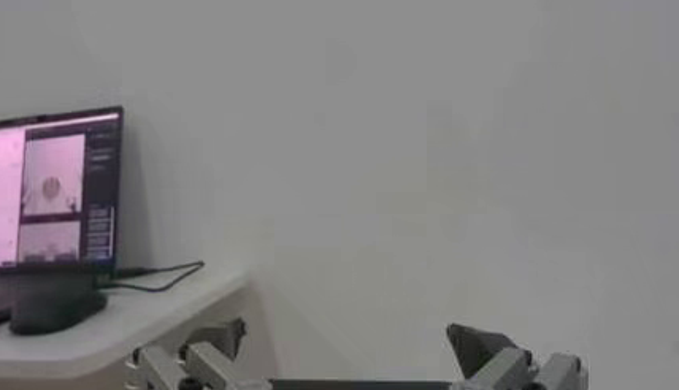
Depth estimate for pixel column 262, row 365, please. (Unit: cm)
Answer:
around 73.9 cm
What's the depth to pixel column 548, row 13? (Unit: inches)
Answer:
around 25.0 in
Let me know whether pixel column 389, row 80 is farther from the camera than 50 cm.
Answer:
yes
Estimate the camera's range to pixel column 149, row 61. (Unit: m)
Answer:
around 0.776 m
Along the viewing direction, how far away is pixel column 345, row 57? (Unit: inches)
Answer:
around 27.6 in
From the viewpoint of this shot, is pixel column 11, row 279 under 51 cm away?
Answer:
no
